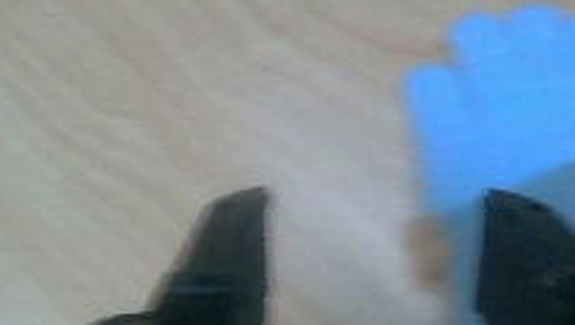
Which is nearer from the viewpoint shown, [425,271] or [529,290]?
[529,290]

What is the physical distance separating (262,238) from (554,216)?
4.9cm

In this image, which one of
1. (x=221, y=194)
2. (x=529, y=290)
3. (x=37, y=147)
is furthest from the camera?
(x=37, y=147)

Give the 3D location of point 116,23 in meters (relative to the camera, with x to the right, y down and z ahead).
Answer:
(-0.067, -0.054, 0.243)

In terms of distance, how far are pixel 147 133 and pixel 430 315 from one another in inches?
4.43

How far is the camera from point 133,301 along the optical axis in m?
0.173

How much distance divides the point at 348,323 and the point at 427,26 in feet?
0.388

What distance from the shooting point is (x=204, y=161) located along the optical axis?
19.9 centimetres

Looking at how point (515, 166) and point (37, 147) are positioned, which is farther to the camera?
point (37, 147)

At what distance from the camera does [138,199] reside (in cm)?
19.3

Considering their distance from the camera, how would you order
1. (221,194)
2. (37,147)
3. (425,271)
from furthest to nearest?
(37,147) → (221,194) → (425,271)

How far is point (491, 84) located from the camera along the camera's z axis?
0.633 feet

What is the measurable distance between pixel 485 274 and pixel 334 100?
0.374ft

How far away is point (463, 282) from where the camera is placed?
0.509ft

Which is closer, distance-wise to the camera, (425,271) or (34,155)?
(425,271)

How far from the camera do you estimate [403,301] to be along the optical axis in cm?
16.2

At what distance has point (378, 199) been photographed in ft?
0.598

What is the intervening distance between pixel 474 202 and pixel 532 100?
0.139 feet

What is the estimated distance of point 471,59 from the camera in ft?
0.660

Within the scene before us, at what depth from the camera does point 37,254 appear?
0.186 meters

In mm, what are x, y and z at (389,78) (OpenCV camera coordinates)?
(36, -29, 210)

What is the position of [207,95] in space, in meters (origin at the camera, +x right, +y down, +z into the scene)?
(-0.028, -0.023, 0.216)

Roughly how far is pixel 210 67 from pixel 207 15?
28mm
